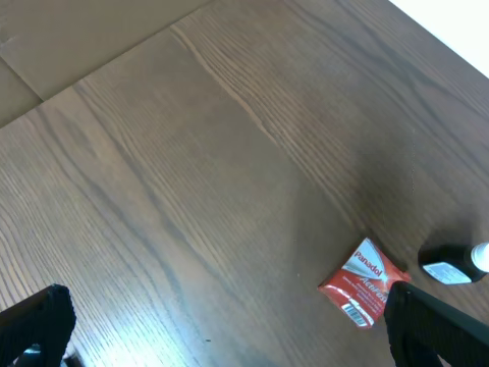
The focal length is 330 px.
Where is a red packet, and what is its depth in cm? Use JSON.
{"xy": [358, 286], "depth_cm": 39.5}
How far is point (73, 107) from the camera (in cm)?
52.8
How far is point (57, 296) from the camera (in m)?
0.090
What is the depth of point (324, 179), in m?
0.480
